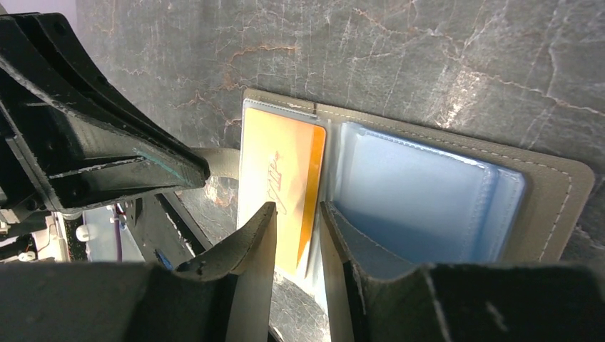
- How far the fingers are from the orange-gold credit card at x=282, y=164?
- roughly 2.7 cm
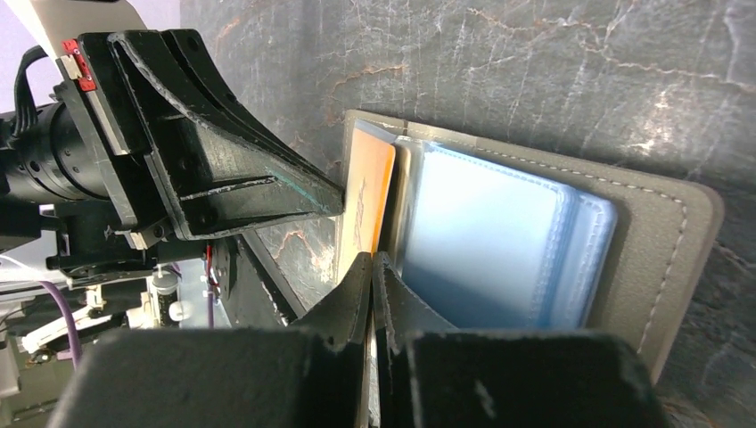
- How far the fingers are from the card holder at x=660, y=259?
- roughly 9.1 cm
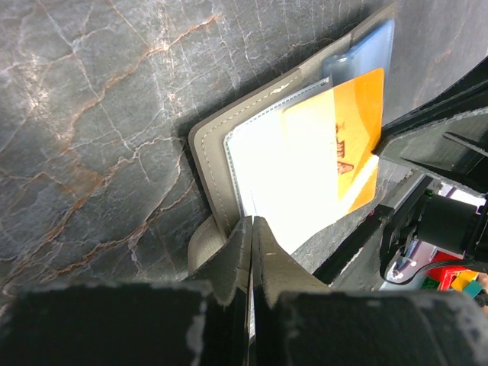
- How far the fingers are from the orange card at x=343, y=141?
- roughly 6.1 cm
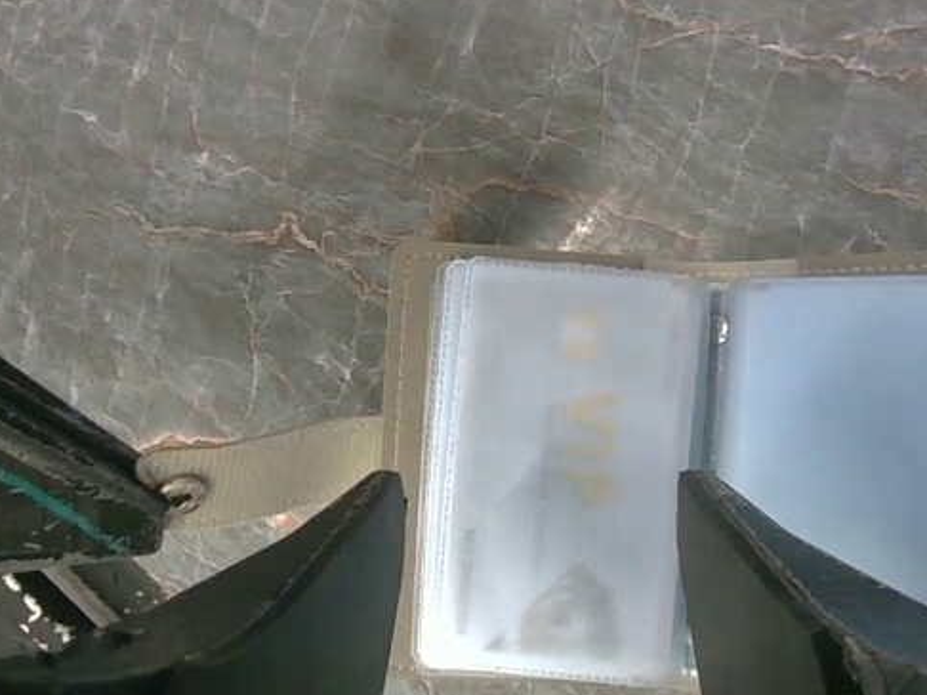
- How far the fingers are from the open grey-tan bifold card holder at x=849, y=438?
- roughly 6.4 cm
